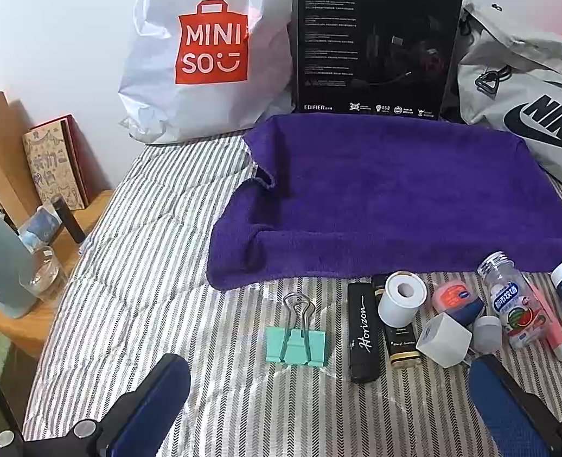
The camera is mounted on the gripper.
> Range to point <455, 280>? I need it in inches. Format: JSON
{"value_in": 9.4}
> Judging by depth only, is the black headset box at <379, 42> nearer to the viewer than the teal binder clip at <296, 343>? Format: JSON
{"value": false}
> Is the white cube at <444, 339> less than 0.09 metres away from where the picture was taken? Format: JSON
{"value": false}
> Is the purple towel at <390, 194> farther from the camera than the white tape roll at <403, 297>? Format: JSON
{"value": true}
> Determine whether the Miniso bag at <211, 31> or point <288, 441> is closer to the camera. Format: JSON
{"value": "point <288, 441>"}
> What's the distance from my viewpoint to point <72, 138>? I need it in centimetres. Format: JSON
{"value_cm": 61.0}
